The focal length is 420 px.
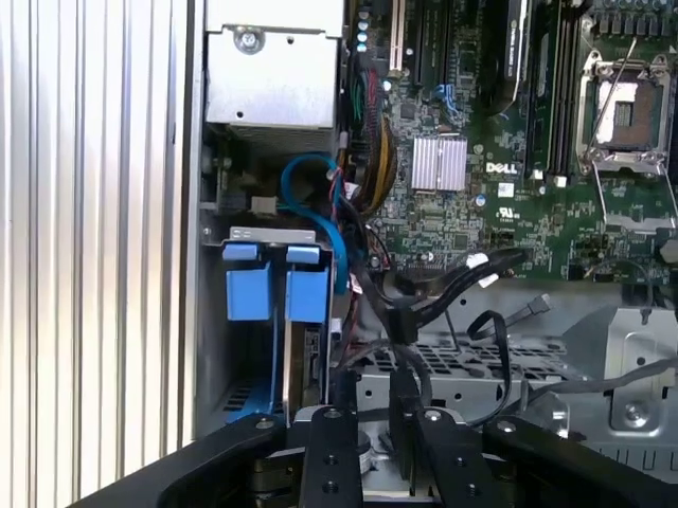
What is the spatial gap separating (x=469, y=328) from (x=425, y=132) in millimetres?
165

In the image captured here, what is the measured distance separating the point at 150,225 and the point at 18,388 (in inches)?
7.67

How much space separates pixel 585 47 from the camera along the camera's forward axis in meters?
0.341

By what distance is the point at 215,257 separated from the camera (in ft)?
0.778

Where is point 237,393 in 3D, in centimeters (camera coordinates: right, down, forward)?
(-7.2, 9.4, 29.4)

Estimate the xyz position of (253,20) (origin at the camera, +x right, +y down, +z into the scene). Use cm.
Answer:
(-4.1, -11.3, 19.7)

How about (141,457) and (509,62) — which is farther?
(141,457)

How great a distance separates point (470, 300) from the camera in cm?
36.9

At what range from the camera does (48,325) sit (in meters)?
0.376

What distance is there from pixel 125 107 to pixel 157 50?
0.188 ft

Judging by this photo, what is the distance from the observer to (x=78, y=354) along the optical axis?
0.379m

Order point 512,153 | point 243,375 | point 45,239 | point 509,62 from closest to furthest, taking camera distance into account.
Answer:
point 509,62, point 243,375, point 512,153, point 45,239

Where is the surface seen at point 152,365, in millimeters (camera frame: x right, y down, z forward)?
(-172, 98, 381)

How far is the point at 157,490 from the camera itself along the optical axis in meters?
0.080

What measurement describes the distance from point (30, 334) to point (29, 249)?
0.078 meters

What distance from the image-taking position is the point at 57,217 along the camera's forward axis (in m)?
0.369

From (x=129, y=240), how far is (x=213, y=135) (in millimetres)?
204

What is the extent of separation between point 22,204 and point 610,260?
51.7cm

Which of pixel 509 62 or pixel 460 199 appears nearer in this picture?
pixel 509 62

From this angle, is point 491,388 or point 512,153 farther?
point 512,153

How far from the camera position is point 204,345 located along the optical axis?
239 millimetres

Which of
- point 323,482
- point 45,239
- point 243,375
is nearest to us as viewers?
point 323,482

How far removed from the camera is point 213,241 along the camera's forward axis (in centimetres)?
22.5
